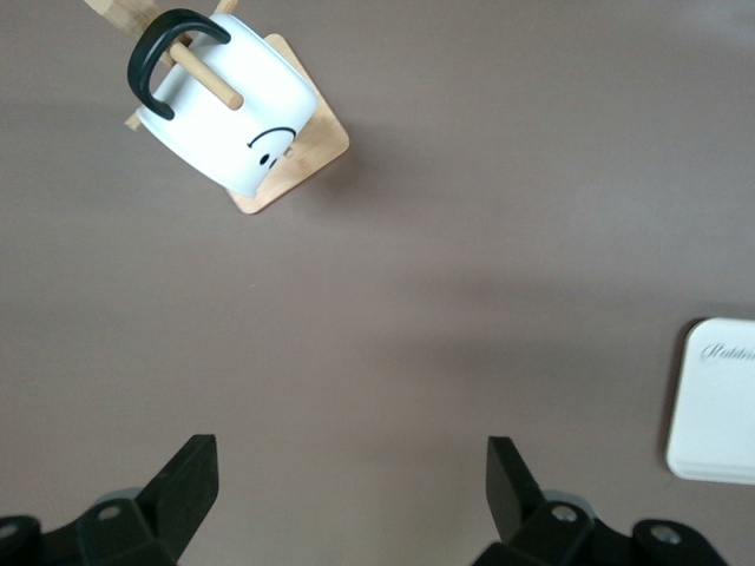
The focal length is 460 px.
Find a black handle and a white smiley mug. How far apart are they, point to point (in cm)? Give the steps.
Black handle: at (171, 22), depth ≈ 24.7 cm
White smiley mug: at (234, 146), depth ≈ 29.4 cm
Gap across the image ≈ 5.7 cm
Depth gap = 29.4 - 24.7 = 4.7 cm
Straight-line distance = √(gap across the image² + depth gap²) = √(5.7² + 4.7²) = 7.4 cm
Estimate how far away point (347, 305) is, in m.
0.59
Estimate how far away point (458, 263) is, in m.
0.59
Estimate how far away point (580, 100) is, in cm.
56.2
